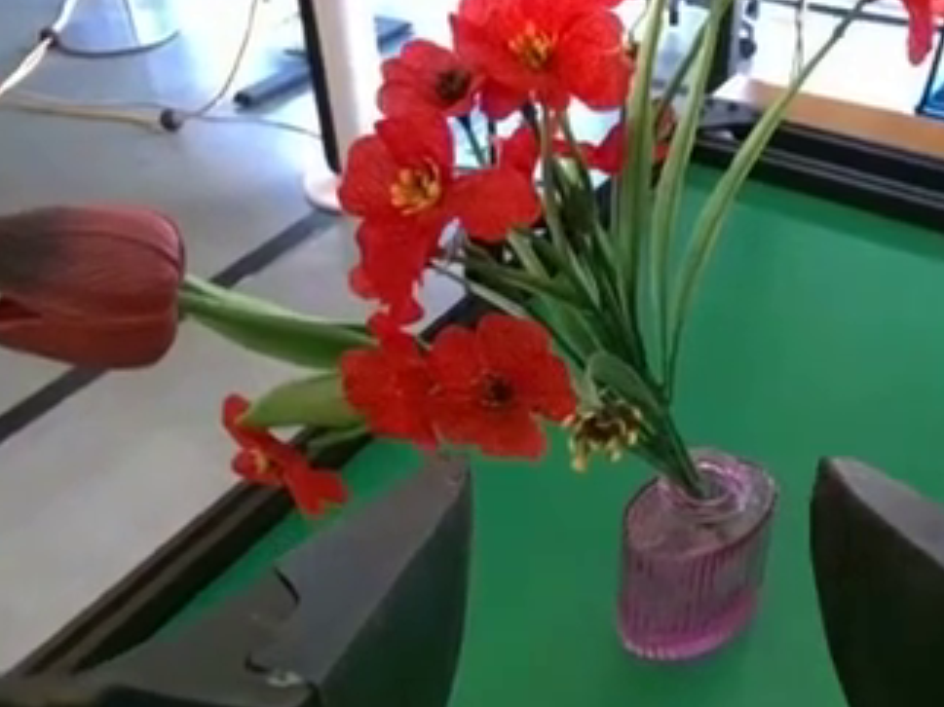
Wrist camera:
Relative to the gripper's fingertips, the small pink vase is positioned 4.8 cm to the right, 14.1 cm down and 20.4 cm forward.
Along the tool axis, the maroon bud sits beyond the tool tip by 10.0 cm.
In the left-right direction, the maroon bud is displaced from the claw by 11.1 cm to the left.
